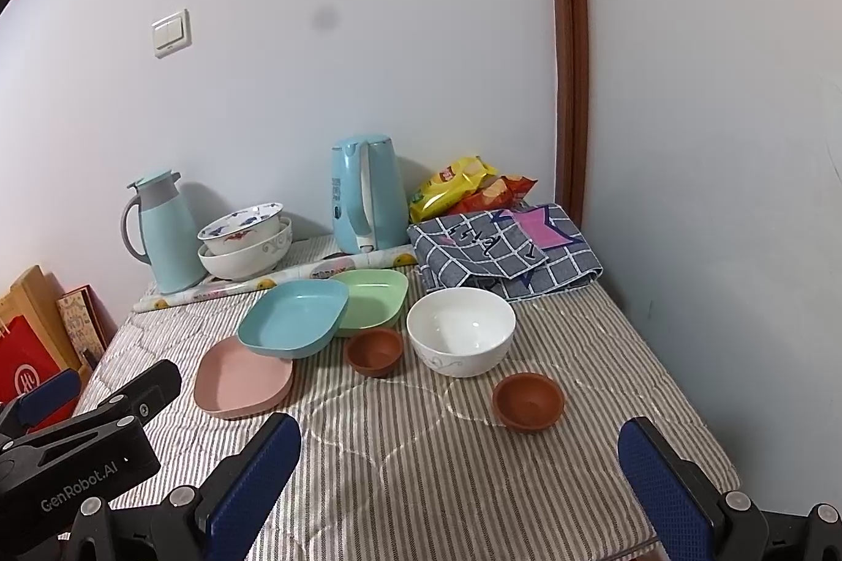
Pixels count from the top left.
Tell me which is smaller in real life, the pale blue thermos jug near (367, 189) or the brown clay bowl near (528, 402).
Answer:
brown clay bowl
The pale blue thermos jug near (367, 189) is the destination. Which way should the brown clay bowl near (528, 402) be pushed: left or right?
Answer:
left
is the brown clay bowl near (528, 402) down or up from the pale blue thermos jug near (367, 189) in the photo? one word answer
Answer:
down
